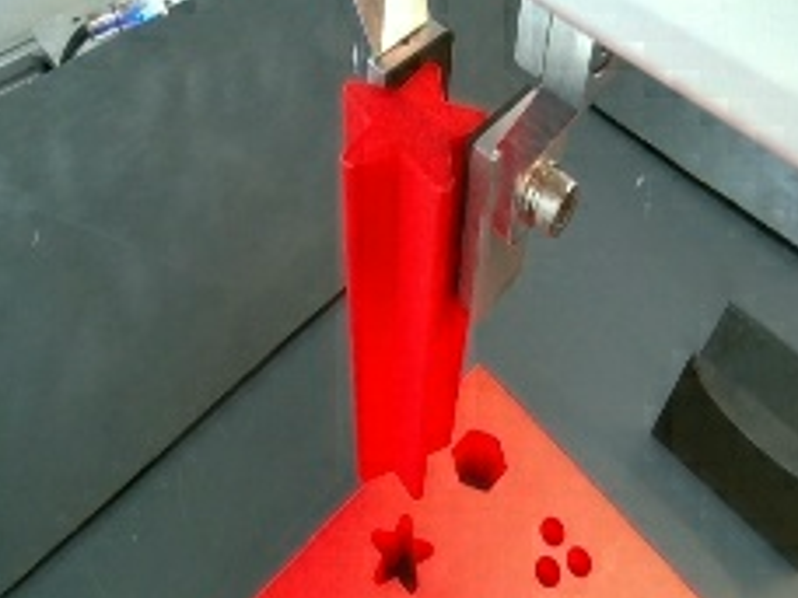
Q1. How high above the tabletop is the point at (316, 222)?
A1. 4.5 centimeters

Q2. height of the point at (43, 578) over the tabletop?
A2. 0.0 centimeters

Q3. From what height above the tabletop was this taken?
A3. 36.6 centimeters

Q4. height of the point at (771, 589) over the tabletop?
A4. 0.0 centimeters

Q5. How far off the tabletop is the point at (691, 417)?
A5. 3.6 centimeters

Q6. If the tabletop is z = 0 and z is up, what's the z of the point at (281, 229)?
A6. 5.3 centimeters

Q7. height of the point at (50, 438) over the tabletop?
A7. 4.3 centimeters

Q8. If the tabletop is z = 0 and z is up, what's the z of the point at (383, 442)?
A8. 21.2 centimeters

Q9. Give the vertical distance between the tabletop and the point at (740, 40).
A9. 33.2 centimeters

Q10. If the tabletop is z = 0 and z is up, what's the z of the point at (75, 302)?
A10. 8.2 centimeters

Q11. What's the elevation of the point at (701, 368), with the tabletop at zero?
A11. 6.3 centimeters

